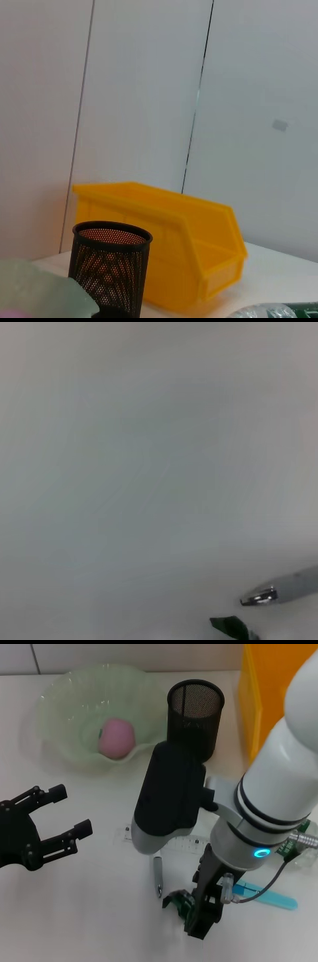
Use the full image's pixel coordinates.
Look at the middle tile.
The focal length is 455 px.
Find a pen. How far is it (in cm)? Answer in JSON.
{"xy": [304, 581], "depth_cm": 20.4}
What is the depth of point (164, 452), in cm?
22.8
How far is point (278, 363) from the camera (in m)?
0.232
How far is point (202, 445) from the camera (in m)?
0.227
